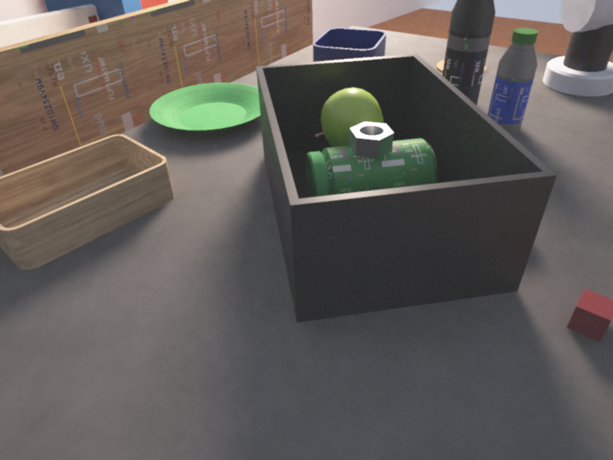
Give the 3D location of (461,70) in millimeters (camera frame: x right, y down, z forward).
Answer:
(229, -236, 701)

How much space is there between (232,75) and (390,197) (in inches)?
31.64

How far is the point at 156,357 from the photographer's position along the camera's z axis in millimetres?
377

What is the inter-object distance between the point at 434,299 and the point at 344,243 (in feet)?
0.366

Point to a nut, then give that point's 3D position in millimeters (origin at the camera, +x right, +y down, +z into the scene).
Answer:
(371, 142), at (63, -85, 465)

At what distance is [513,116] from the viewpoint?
65.6 centimetres

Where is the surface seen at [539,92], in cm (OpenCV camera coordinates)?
(38.9, -22.9, 79.3)

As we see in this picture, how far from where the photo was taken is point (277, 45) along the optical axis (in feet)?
3.746

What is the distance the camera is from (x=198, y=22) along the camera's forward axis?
91.8cm

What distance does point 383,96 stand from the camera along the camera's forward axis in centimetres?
60.9

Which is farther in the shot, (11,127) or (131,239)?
(11,127)

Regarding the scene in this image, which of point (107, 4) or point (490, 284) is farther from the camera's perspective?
point (107, 4)

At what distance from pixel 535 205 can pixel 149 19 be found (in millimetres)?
731

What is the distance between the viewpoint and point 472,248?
384 millimetres

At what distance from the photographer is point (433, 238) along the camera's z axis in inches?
14.60

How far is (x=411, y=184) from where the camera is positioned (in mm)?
486

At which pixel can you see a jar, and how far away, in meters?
[368, 171], 0.478 meters

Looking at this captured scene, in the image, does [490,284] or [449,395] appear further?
[490,284]

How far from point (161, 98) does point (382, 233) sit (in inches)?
20.93
